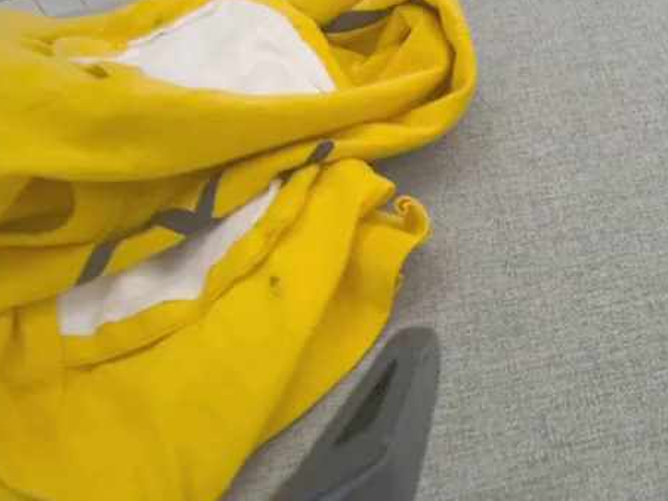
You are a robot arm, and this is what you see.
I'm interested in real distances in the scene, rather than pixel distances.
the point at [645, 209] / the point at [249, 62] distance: 106 millimetres
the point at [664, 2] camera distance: 232 millimetres
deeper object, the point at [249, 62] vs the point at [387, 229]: the point at [249, 62]
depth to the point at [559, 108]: 208 millimetres
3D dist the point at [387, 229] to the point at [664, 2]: 142 millimetres
